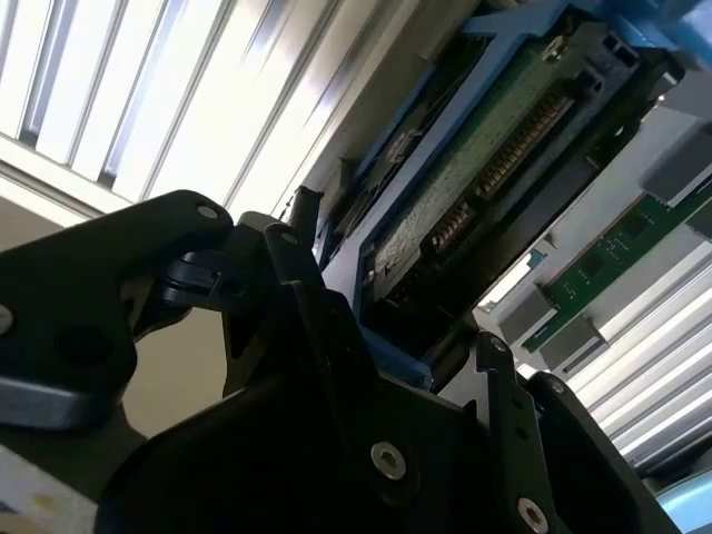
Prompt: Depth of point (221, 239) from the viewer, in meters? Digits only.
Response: 0.10

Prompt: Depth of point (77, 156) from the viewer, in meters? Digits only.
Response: 0.23

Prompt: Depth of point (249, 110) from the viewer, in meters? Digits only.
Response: 0.22

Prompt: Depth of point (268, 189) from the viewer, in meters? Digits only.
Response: 0.24

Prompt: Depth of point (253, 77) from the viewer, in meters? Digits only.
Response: 0.21

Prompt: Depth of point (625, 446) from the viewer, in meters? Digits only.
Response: 0.35

